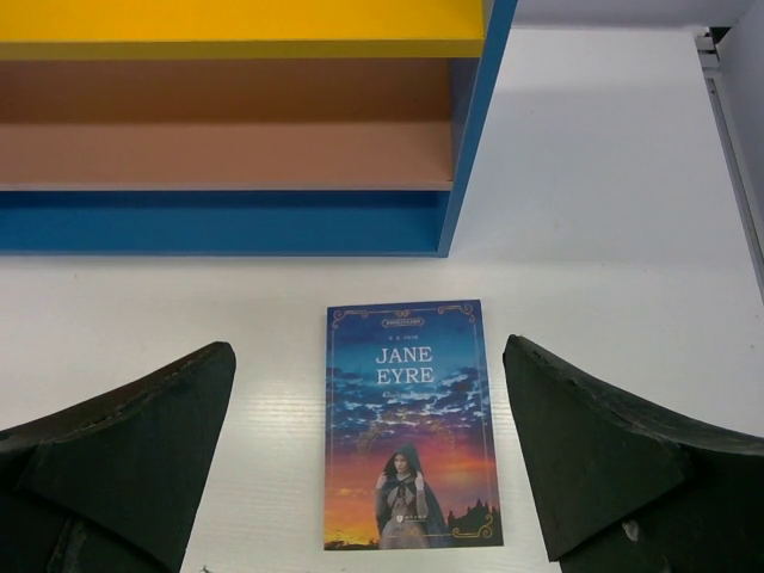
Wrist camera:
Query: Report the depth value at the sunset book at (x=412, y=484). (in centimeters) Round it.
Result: 39 cm
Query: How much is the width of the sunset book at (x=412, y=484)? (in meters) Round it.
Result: 0.14 m
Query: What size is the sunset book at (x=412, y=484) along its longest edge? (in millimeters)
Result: 204 mm
